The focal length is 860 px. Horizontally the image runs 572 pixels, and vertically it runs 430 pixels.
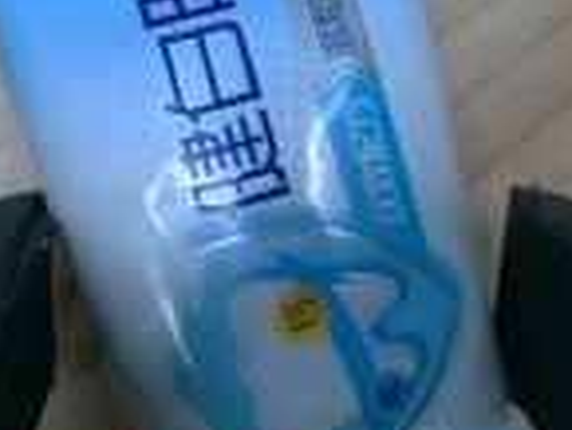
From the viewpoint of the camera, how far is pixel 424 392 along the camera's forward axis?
90mm

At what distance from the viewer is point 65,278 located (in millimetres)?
98

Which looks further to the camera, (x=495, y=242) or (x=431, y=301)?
(x=495, y=242)

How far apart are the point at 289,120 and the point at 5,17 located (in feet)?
0.111

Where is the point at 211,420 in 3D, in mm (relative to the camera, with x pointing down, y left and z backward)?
(21, 8, -87)

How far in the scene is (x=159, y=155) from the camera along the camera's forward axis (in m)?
0.089

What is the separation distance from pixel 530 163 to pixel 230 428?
0.055 meters

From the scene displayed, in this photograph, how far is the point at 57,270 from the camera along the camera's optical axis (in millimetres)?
98

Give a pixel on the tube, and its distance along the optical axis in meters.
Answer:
(242, 128), 0.090 meters

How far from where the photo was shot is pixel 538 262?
8.6cm

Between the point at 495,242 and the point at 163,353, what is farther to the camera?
the point at 495,242

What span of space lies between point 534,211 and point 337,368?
0.082 ft

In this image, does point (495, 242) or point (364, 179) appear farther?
point (495, 242)

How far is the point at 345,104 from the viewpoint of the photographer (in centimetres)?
9.2

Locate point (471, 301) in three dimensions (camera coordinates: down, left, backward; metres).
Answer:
(0.008, -0.017, -0.082)

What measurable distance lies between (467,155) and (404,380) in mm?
37

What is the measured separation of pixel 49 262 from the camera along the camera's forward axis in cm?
8.4

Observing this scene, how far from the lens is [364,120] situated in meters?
0.092
